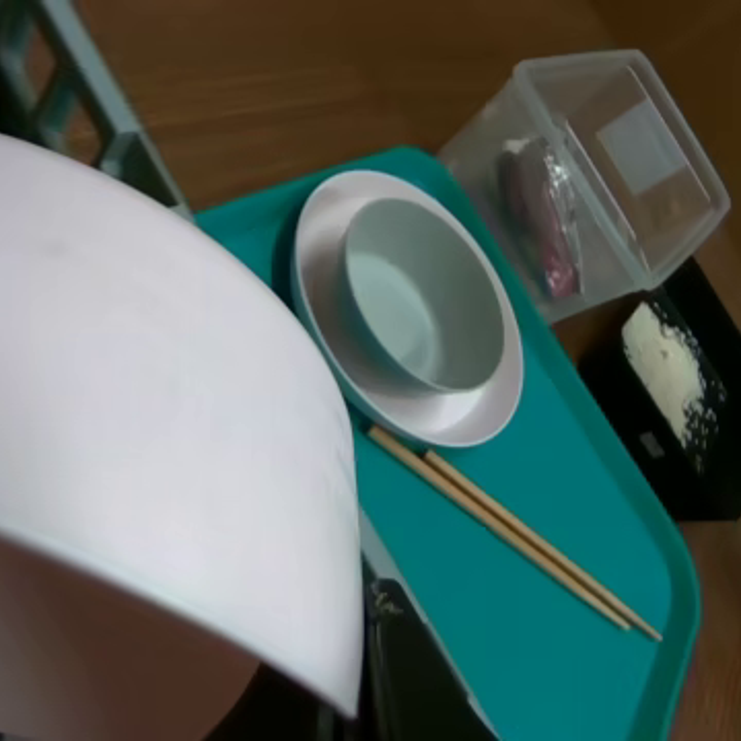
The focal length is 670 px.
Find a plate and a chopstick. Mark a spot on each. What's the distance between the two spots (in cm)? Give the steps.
Plate: pixel (451, 420), depth ≈ 41.4 cm
Chopstick: pixel (433, 476), depth ≈ 38.2 cm
Difference across the image ≈ 3.3 cm
Depth difference = 41.4 - 38.2 = 3.2 cm
Distance = sqrt(difference across the image^2 + depth difference^2) = sqrt(3.3^2 + 3.2^2) = 4.6 cm
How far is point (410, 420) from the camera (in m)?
0.385
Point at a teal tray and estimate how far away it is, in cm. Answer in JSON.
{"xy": [571, 678], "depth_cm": 40.4}
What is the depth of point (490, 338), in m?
0.405
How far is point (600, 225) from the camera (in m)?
0.454
